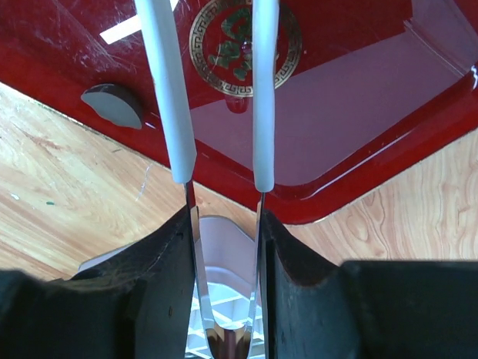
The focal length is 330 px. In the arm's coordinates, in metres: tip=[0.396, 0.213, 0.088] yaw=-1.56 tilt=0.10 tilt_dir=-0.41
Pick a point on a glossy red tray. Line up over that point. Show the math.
Glossy red tray: pixel (403, 62)
Spot straight below the gripper: (226, 122)
Error right in the image ≈ 0.093 m
Error up in the image ≈ 0.036 m
Image right, in the arm's axes = (cos(yaw), sin(yaw)) = (cos(-1.56), sin(-1.56)) = (0.011, -1.000)
Image up, in the arm's axes = (-sin(yaw), cos(yaw)) = (1.000, 0.011)
Move = error right * image right + error up * image up = 0.093 * (0.011, -1.000) + 0.036 * (1.000, 0.011) = (0.037, -0.093) m
Goal = tip + move = (0.396, 0.213) + (0.037, -0.093) = (0.433, 0.120) m
Length of the move = sqrt(0.037^2 + (-0.093)^2) = 0.100 m
Lined up before the move (within 0.02 m)? 0.100 >= 0.02, so no
